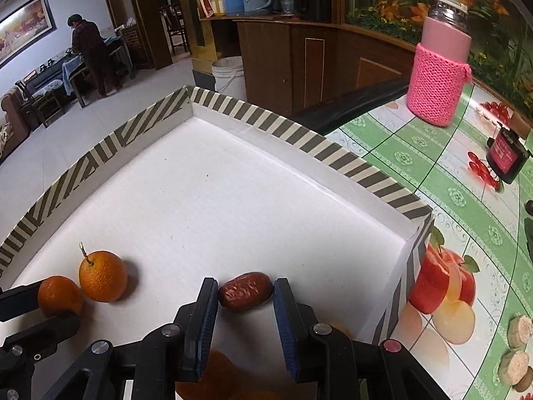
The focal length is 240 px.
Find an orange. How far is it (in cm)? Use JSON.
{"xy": [58, 293], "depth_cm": 10.4}
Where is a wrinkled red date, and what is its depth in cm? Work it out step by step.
Position in the image: (249, 289)
Endpoints: (238, 276), (252, 307)
Apparent size = sqrt((252 - 238)**2 + (307 - 276)**2) = 34 px
Real size ~ 1.8 cm
Distance = focal length * real size / apparent size = 240 * 1.8 / 34 = 12.7 cm
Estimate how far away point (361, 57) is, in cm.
84.8
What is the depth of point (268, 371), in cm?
10.6
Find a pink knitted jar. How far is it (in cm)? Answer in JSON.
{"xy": [423, 103], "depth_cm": 21.3}
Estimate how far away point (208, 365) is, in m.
0.091
